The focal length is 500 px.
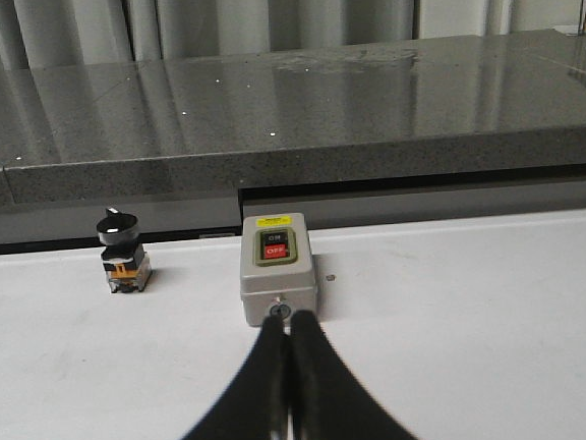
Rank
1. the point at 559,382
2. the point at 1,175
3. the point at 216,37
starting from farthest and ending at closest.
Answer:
the point at 216,37 → the point at 1,175 → the point at 559,382

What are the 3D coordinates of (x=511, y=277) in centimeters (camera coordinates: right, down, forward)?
(18.7, 4.9, 43.6)

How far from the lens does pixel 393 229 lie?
0.52 metres

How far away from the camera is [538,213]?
53.4cm

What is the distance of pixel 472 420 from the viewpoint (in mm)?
308

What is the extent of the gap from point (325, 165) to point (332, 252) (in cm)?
8.5

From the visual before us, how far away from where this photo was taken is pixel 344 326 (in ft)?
1.28

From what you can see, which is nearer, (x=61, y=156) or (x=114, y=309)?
(x=114, y=309)

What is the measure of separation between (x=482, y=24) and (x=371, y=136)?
2.240ft

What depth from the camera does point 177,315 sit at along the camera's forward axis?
1.373 feet

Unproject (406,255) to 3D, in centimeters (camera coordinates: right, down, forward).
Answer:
(10.7, 3.3, 47.6)

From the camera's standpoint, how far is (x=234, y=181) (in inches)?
19.49

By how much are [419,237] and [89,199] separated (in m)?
0.33

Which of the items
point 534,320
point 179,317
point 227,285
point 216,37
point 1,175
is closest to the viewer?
point 534,320

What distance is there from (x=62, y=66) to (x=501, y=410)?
1.02 m

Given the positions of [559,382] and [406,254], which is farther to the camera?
[406,254]

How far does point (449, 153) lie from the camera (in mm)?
488

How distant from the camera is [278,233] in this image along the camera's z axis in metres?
0.42

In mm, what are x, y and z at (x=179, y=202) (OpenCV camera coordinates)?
(-118, -19, 520)

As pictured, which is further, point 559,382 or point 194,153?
point 194,153

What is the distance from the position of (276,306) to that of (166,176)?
0.19m

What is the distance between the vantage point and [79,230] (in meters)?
0.53

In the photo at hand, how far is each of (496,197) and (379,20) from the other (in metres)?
0.64
